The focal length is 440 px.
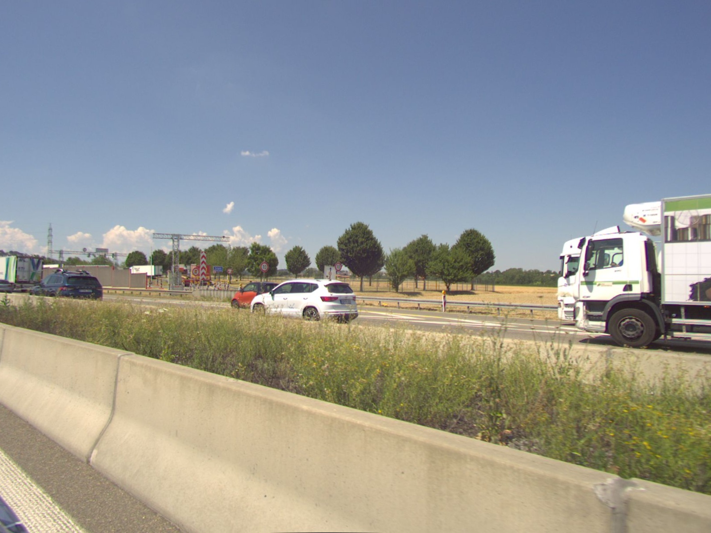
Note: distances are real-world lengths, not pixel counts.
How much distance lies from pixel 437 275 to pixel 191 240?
133ft

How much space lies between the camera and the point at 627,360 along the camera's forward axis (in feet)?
30.2

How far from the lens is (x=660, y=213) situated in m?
11.7

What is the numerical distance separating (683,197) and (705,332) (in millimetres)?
3393

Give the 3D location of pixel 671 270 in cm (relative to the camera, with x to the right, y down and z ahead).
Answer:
(764, 8, 1125)

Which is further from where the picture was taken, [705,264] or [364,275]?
[364,275]

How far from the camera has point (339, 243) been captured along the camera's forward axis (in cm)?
6723

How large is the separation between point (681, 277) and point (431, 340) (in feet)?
20.0

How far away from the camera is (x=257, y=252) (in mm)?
72547

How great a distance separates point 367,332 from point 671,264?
798cm

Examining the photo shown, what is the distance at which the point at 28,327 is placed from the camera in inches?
276

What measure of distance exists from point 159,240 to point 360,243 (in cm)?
2866

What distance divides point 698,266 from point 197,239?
156 feet

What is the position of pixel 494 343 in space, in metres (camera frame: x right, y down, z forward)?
(3.55, 1.92, 11.63)

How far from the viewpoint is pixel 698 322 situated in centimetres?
1120

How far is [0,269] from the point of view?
49933 millimetres

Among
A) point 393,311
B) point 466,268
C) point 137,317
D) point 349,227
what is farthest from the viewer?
point 466,268

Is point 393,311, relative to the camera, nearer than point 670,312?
Yes

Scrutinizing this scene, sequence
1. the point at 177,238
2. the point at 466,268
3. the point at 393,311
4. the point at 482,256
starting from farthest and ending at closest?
1. the point at 482,256
2. the point at 466,268
3. the point at 177,238
4. the point at 393,311

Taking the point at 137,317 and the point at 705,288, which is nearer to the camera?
the point at 137,317

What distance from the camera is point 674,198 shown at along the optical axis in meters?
11.5

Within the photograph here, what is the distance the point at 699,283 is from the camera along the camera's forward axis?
10812 millimetres

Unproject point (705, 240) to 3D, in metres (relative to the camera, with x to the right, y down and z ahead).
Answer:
(8.22, -0.60, 10.95)
